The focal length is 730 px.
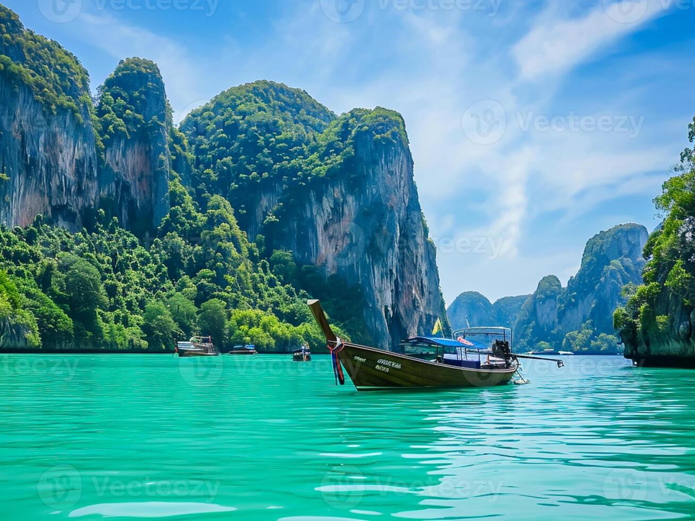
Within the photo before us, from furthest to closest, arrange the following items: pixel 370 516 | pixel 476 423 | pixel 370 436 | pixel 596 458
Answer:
pixel 476 423 > pixel 370 436 > pixel 596 458 > pixel 370 516

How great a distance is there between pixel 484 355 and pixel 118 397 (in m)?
20.5

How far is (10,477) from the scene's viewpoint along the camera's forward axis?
9314 millimetres

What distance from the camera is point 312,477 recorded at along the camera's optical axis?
9669 mm

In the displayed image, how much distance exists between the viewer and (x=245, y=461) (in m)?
11.0

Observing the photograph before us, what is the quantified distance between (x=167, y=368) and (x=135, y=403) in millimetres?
34935

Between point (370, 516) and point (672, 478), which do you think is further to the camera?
point (672, 478)

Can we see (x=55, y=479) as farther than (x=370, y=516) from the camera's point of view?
Yes

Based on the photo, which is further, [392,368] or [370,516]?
[392,368]

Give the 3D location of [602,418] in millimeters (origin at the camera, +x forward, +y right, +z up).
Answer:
(19010, 6459, -4007)

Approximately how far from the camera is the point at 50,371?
147 ft

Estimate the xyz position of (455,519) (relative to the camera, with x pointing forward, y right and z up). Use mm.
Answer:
(7409, 1081, -2587)

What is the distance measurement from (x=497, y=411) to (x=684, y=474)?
1049 cm

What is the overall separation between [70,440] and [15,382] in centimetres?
2108

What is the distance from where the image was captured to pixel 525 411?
68.7 ft

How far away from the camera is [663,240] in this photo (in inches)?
2569

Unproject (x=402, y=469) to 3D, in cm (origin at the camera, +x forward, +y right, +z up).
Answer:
(1044, 77, -295)

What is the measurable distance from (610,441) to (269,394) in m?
16.0

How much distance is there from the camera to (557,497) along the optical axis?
8549 mm

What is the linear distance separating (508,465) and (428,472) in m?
1.41

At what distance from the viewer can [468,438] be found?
14216mm

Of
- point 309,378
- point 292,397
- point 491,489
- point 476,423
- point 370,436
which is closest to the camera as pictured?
point 491,489

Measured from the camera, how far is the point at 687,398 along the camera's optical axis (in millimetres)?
26138
